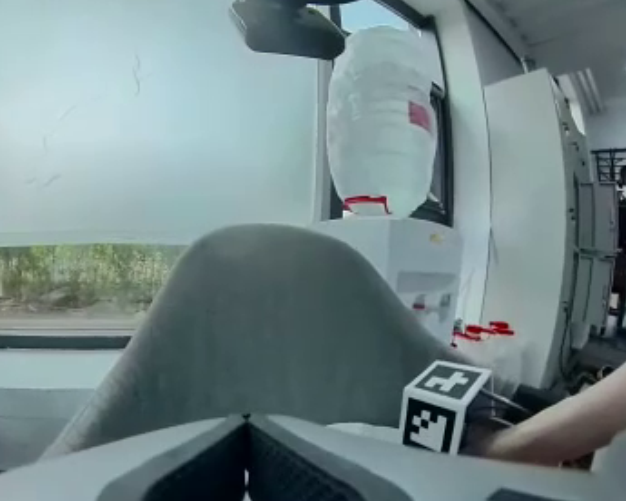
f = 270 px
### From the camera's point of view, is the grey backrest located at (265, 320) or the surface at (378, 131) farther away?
For the surface at (378, 131) versus the grey backrest located at (265, 320), the deeper object is the surface at (378, 131).

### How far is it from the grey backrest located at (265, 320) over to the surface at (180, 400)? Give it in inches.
The distance of the grey backrest located at (265, 320) from the surface at (180, 400) is about 5.0 inches.

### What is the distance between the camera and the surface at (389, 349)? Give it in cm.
The distance between the lens and the surface at (389, 349) is 35.7 centimetres.

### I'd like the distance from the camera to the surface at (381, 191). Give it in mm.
From where the picture was taken, the surface at (381, 191) is about 634 millimetres away.

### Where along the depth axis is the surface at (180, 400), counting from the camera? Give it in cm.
The camera is separated from the surface at (180, 400) by 21.3 centimetres.

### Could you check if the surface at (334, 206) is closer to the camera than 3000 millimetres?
yes

